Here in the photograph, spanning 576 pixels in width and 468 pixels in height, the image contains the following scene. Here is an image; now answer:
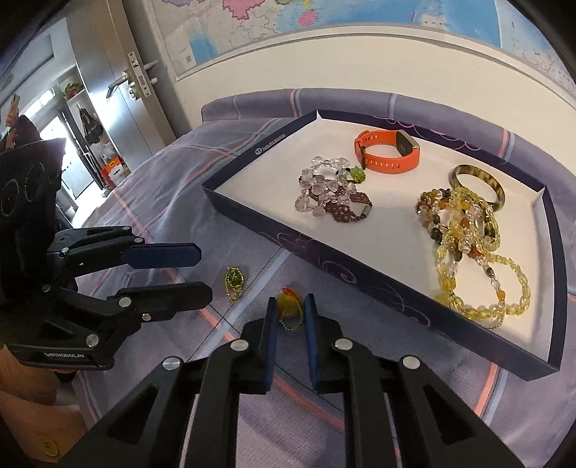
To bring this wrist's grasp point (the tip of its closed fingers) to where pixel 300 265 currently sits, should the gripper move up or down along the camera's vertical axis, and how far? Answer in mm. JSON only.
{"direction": "up", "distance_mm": 26}

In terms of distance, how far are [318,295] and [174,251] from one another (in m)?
0.102

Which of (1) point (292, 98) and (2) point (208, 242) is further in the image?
(1) point (292, 98)

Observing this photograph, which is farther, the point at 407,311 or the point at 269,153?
the point at 269,153

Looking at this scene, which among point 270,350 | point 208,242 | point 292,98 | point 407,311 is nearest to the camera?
point 270,350

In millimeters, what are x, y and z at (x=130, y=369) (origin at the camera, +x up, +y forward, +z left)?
(-91, 117, 121)

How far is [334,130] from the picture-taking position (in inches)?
9.57

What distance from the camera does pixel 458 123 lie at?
181 mm

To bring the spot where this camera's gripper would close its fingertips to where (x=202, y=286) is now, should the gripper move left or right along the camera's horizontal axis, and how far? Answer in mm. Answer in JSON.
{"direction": "left", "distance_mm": 48}

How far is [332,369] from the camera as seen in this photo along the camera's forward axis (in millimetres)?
69

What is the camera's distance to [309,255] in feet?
0.443

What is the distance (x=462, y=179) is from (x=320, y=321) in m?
0.191

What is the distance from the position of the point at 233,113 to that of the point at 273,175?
33.0 centimetres

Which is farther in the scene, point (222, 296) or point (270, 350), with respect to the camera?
point (222, 296)

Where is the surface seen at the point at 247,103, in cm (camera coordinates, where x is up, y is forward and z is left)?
(30.2, 38.1, 8.6)

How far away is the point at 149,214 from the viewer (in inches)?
9.23

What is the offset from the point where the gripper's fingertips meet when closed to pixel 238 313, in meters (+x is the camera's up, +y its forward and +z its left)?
(-0.004, 0.005, 0.034)

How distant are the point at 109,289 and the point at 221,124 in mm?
357

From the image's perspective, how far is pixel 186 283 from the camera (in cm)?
11.0

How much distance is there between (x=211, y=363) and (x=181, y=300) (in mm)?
55

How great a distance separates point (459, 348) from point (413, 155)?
0.525ft

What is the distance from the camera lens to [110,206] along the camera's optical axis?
0.970 ft

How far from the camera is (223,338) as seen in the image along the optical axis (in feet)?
0.409

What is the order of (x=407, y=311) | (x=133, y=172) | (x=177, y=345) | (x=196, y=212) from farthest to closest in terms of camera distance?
(x=133, y=172) → (x=196, y=212) → (x=177, y=345) → (x=407, y=311)

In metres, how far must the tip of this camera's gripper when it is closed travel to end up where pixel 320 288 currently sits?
0.022

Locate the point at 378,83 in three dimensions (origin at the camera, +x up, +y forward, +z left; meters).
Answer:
(0.237, 0.231, -0.127)

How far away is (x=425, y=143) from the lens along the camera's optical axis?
181 mm
